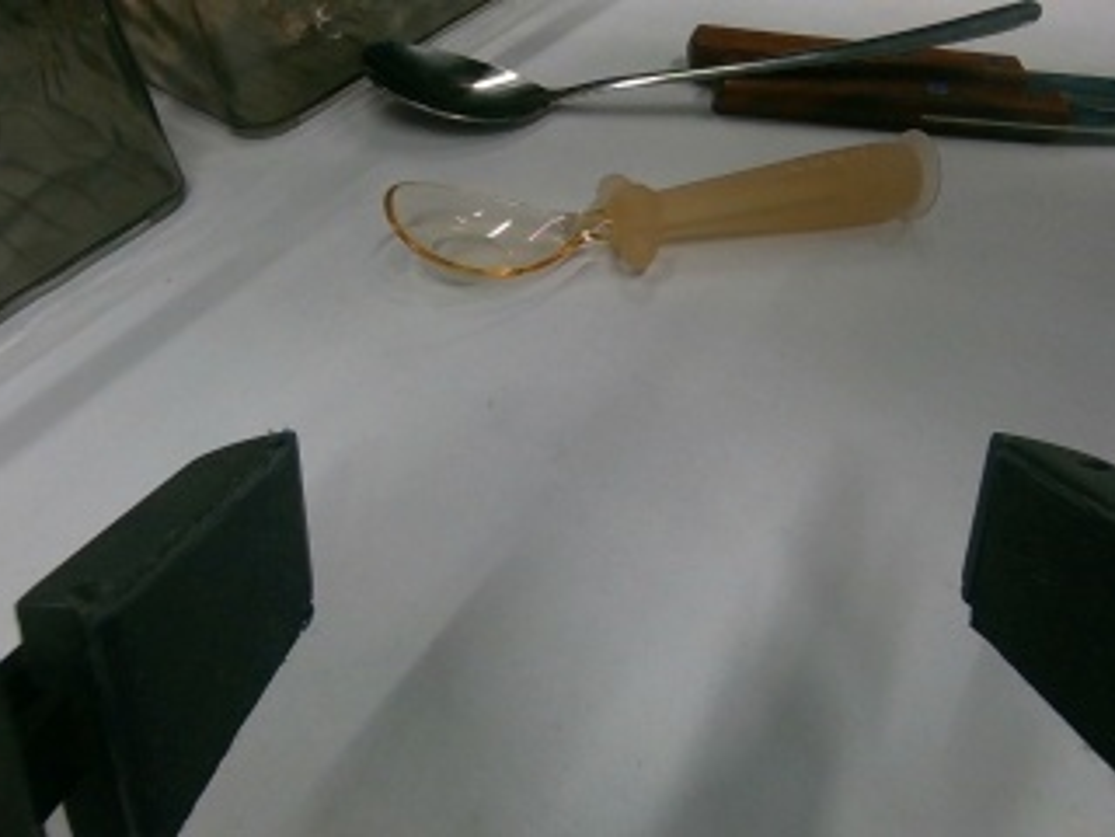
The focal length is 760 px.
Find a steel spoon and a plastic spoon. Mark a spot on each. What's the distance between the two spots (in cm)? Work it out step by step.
Steel spoon: pixel (461, 88), depth ≈ 19.6 cm
Plastic spoon: pixel (475, 235), depth ≈ 17.8 cm
Offset across the image ≈ 4.3 cm
Depth offset = 19.6 - 17.8 = 1.8 cm
Straight-line distance = sqrt(offset across the image^2 + depth offset^2) = sqrt(4.3^2 + 1.8^2) = 4.7 cm
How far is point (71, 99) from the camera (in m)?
0.15
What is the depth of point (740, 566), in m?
0.13
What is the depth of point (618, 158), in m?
0.20
